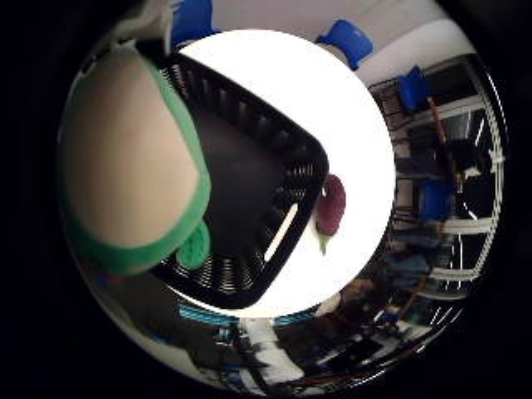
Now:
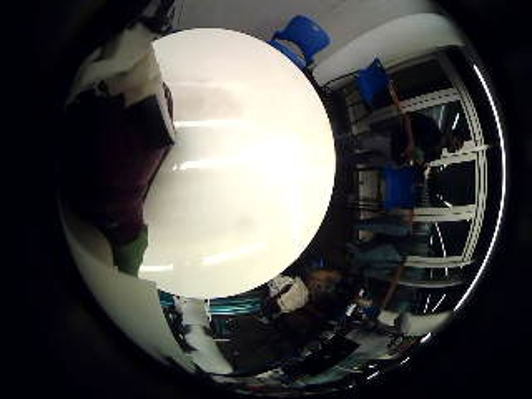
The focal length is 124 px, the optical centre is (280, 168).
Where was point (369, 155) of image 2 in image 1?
[412, 166]
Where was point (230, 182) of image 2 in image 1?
hidden
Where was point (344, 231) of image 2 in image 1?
hidden
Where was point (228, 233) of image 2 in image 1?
[318, 261]
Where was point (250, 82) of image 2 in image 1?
[332, 102]
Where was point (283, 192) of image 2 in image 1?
[362, 217]
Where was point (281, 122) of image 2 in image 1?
[361, 146]
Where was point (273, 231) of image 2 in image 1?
[350, 253]
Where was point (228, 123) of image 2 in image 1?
hidden
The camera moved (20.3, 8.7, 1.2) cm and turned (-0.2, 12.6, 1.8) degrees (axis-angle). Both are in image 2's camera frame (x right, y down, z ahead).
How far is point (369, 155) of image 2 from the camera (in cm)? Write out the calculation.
In image 1: (412, 166)
Lens distortion: too large to triangulate
Estimated depth ≈ 124.5 cm
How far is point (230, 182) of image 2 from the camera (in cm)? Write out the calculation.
In image 1: hidden, so can't triangulate
Estimated depth ≈ 34.0 cm
